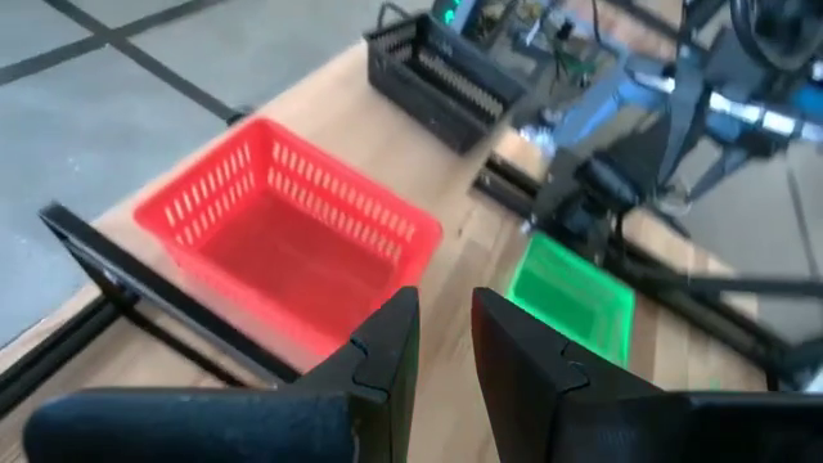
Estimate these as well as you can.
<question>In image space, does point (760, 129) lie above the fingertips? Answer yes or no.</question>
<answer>yes</answer>
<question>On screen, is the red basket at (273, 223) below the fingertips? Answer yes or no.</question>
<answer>no</answer>
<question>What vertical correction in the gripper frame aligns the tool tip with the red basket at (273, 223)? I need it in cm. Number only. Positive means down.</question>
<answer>4.3</answer>
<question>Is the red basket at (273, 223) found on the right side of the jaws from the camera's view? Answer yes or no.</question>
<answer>no</answer>
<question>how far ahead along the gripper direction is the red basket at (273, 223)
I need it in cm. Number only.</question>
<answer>20.1</answer>
